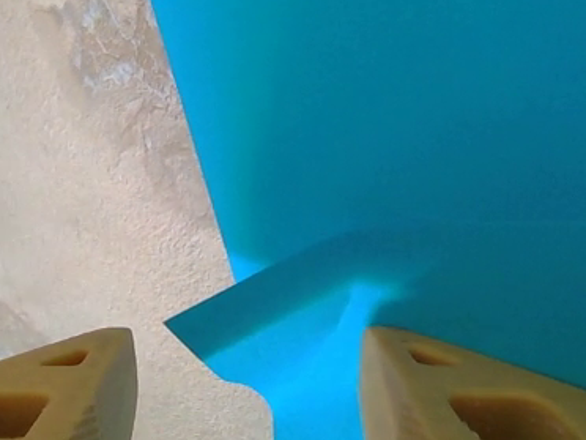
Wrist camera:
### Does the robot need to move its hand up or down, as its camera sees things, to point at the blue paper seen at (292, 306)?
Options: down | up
up

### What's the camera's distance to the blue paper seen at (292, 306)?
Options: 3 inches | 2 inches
3 inches

